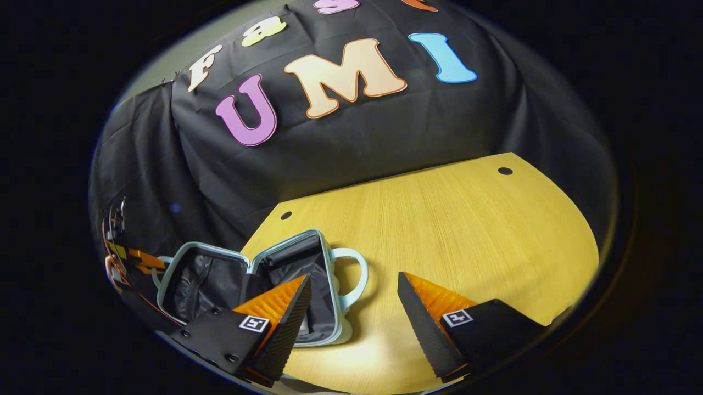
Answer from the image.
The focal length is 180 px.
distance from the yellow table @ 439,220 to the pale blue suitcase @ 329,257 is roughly 30 cm
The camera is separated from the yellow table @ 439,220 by 42 cm.
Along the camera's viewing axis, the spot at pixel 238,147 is 63 cm out.
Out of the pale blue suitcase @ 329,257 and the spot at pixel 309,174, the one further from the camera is the spot at pixel 309,174.
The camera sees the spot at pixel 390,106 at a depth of 52 cm.
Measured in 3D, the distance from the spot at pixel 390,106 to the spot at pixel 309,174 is 44 cm.
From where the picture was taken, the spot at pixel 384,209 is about 54 cm away.
